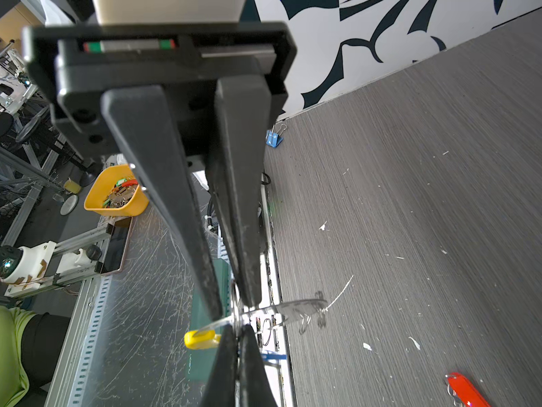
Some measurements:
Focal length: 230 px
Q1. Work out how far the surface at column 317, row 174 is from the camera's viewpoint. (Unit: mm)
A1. Its depth is about 527 mm.

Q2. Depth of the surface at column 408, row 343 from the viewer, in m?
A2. It's roughly 0.347 m from the lens.

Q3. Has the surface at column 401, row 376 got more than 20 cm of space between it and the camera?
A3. Yes.

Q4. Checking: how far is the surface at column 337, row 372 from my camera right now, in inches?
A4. The surface at column 337, row 372 sits about 13.7 in away.

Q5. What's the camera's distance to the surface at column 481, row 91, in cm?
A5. Depth: 50.2 cm.

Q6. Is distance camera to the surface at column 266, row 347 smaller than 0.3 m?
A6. No.

